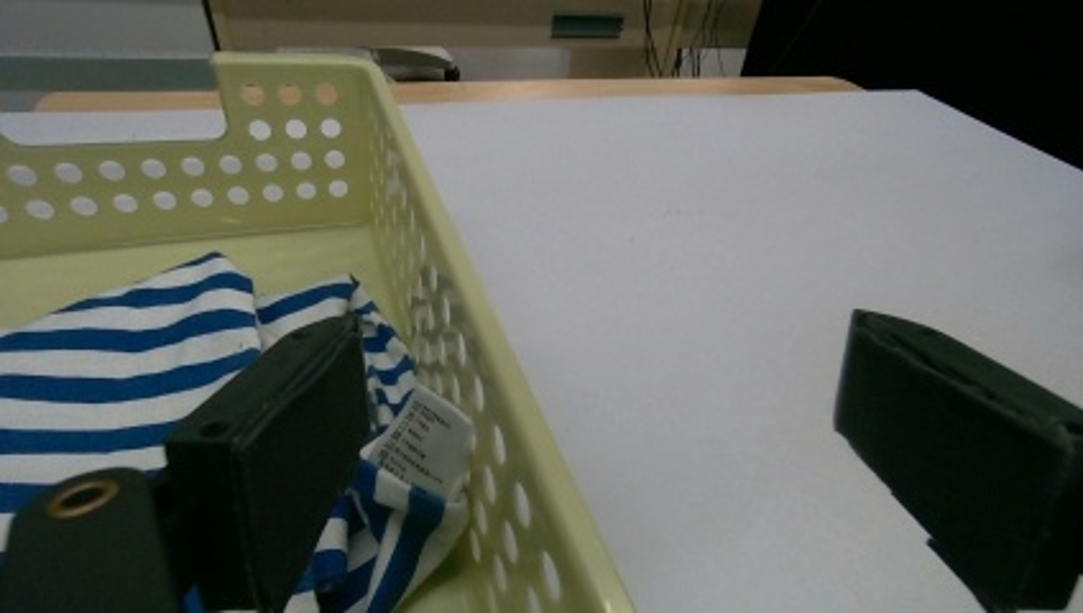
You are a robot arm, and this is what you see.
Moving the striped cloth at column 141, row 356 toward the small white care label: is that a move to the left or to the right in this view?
Right
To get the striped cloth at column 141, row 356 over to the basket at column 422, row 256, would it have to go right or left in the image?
Right
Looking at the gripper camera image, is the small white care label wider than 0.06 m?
No
